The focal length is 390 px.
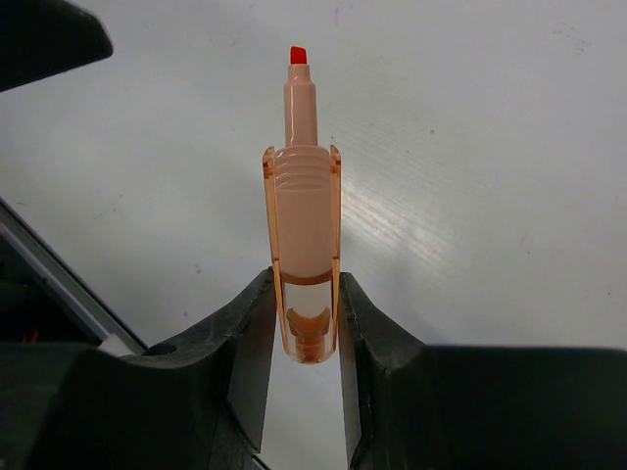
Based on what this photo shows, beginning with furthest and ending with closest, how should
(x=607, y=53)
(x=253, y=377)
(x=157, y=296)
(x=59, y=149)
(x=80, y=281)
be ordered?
1. (x=59, y=149)
2. (x=80, y=281)
3. (x=157, y=296)
4. (x=607, y=53)
5. (x=253, y=377)

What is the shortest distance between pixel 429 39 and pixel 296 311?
0.26 metres

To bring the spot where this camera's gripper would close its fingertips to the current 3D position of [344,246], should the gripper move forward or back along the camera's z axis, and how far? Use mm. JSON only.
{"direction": "forward", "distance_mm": 148}

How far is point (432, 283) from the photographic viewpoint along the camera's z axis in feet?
0.90

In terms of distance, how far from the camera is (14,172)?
42.8cm

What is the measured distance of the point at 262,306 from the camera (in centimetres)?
10.8

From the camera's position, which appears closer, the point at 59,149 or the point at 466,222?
the point at 466,222

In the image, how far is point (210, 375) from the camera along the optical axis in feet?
0.20

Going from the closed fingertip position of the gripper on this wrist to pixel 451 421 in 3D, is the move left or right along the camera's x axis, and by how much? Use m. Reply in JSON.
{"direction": "right", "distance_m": 0.016}

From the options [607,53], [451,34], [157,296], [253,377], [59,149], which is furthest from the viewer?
[59,149]

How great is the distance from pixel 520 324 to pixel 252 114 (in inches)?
10.64

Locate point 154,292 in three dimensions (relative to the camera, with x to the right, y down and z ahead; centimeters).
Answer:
(-15.1, 5.4, 34.5)

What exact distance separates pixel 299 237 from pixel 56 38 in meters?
0.11

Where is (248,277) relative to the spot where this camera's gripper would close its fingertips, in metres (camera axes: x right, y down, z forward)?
(-0.055, 0.018, 0.169)

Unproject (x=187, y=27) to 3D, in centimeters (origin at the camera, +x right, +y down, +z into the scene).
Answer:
(-13.5, -20.5, 38.2)

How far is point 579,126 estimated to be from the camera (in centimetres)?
26.0

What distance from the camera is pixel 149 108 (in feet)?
1.25

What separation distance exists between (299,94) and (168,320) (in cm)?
27.3

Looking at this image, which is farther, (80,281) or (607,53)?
(80,281)

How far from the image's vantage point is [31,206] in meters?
0.41

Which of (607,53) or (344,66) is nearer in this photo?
(607,53)

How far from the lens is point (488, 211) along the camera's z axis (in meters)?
0.27

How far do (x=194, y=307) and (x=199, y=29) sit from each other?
0.27 m

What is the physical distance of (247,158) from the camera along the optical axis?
336 millimetres

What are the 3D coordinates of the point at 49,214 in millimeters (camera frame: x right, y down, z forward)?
(-288, -18, 402)

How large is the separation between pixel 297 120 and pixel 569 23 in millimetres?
261

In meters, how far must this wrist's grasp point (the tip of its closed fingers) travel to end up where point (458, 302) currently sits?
0.16
